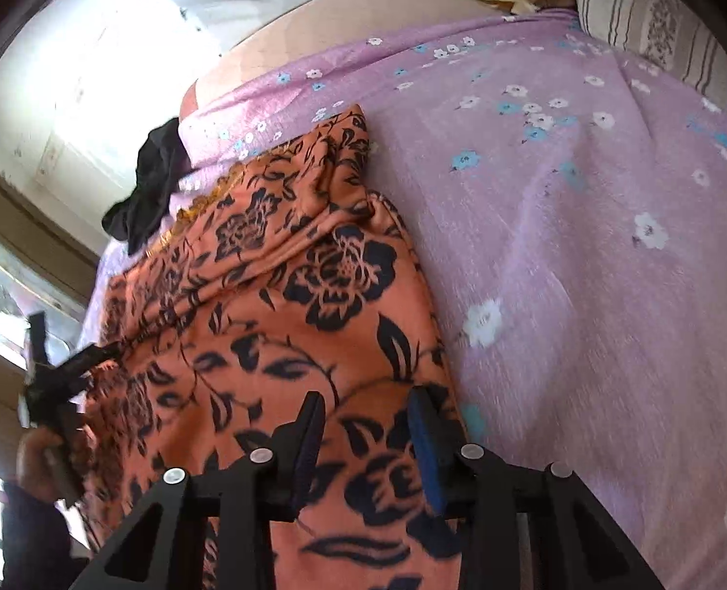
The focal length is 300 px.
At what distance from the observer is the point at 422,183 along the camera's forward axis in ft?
0.573

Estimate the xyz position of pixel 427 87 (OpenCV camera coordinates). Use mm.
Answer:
(66, -221, 256)

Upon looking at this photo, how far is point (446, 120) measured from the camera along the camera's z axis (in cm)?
20.5

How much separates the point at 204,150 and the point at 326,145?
42.5cm

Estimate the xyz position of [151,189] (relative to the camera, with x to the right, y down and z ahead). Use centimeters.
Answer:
(-44.5, -23.2, 48.9)

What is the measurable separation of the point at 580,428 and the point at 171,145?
0.763 metres

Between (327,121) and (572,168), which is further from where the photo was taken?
(327,121)

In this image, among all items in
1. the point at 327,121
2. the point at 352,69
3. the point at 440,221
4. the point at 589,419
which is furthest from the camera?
the point at 352,69

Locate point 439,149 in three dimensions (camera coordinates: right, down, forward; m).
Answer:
(0.052, -0.102, 0.187)

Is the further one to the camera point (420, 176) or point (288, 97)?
point (288, 97)

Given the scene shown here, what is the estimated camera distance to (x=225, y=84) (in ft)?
1.361

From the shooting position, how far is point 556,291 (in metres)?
0.099

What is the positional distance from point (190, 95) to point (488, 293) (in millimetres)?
685

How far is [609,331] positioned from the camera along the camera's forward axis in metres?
0.076

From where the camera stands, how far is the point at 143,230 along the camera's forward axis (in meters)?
0.462

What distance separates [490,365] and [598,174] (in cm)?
11.6

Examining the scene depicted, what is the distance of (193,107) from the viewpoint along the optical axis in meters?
0.448

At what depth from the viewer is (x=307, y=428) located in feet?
0.279

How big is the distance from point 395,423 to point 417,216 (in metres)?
0.109

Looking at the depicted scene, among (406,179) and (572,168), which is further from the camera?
(406,179)

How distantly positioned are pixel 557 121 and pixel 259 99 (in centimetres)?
47.5

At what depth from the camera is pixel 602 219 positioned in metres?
0.097

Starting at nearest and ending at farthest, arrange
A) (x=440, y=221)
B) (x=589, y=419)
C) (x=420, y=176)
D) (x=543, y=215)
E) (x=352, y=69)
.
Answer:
(x=589, y=419) < (x=543, y=215) < (x=440, y=221) < (x=420, y=176) < (x=352, y=69)
